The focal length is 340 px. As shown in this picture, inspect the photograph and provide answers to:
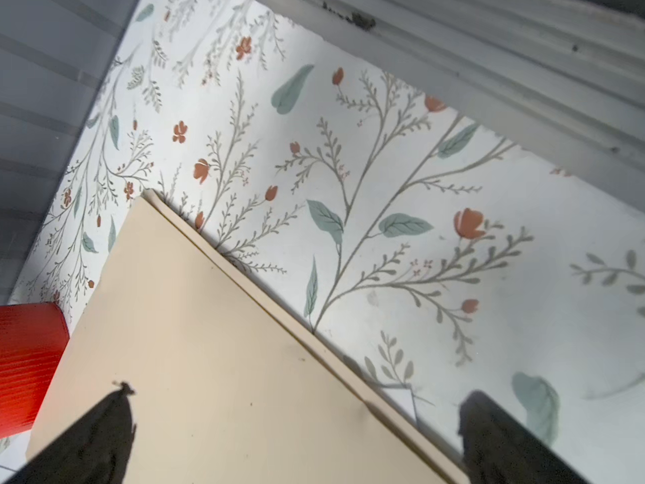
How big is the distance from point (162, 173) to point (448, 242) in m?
0.20

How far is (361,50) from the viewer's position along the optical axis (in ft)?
0.57

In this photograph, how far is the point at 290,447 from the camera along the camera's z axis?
176mm

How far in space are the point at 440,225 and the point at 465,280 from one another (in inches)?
0.90

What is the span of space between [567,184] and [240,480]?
203 mm

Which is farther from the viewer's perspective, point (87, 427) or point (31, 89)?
point (31, 89)

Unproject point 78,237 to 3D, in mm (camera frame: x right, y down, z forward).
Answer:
(-228, -4, 299)

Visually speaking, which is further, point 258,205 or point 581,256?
point 258,205

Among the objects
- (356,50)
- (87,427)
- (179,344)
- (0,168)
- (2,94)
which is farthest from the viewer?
(0,168)

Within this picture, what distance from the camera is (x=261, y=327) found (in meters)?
0.19

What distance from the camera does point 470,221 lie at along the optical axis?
0.463 ft

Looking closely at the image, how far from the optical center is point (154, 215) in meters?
0.24

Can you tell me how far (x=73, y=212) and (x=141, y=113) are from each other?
125 mm

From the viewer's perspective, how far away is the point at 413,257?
151mm

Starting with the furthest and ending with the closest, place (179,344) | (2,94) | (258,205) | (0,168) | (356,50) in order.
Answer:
1. (0,168)
2. (2,94)
3. (179,344)
4. (258,205)
5. (356,50)

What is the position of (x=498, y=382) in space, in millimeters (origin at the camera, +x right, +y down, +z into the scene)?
(65, 48, 134)

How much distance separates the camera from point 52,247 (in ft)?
1.06

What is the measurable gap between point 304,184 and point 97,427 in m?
0.13

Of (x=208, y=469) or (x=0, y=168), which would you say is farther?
(x=0, y=168)

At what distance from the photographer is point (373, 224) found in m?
0.16

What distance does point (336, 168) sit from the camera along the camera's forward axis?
173 millimetres

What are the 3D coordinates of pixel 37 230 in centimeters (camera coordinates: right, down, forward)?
(-34.9, -1.3, 38.7)

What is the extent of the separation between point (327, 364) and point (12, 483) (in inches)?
4.82
